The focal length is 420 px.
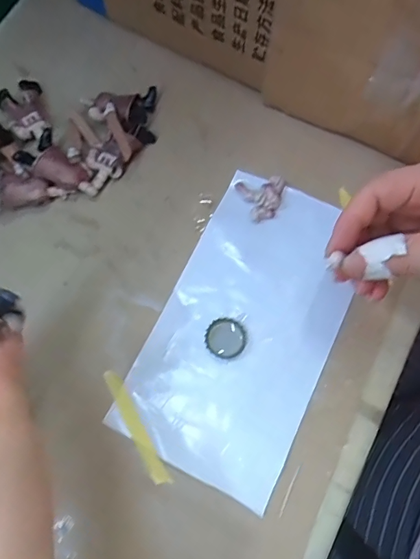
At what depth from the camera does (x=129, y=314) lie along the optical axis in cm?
31.0

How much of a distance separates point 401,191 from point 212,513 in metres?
0.23

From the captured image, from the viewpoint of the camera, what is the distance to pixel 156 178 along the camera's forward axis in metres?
0.34

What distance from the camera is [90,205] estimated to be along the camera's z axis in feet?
1.10

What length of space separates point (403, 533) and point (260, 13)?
0.42 meters

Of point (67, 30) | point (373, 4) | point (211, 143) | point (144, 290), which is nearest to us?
point (373, 4)

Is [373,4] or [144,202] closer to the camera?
[373,4]

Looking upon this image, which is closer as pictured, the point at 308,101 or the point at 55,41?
the point at 308,101

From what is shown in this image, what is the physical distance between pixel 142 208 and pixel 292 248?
0.401ft

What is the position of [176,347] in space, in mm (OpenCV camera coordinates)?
(-24, 49, 302)

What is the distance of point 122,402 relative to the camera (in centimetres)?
28.9

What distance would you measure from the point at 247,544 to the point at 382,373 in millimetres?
144

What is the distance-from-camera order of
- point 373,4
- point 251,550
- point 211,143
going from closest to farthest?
1. point 373,4
2. point 251,550
3. point 211,143

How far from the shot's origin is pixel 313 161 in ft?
1.12

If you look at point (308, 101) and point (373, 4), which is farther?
point (308, 101)

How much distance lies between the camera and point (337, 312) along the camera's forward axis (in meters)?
0.30

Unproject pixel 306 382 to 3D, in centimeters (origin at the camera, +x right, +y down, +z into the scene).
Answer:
(6.7, 7.2, 29.3)

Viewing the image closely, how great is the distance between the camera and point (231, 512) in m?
0.27

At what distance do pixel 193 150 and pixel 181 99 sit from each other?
0.151 ft

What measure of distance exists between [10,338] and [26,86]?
0.23 metres

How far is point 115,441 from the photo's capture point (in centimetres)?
28.1

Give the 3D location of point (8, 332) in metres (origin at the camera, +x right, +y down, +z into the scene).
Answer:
(-0.108, 0.028, 0.226)

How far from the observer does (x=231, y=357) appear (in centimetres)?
29.9
